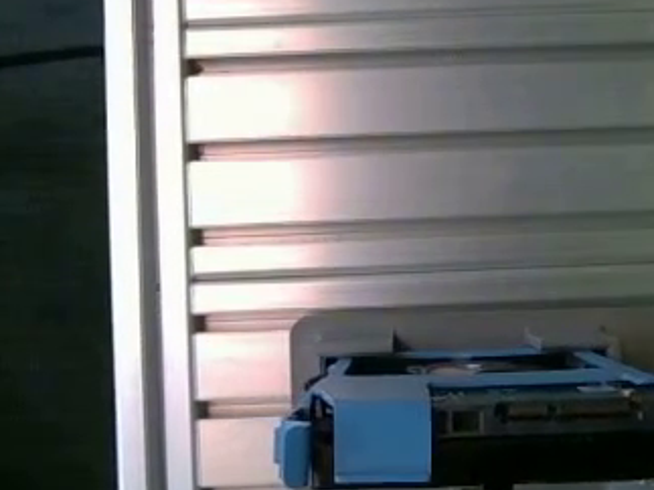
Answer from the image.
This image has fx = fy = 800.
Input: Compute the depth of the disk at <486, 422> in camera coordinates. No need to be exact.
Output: about 213 millimeters
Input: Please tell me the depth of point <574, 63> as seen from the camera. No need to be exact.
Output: about 364 millimeters
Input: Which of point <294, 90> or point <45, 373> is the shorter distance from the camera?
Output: point <294, 90>
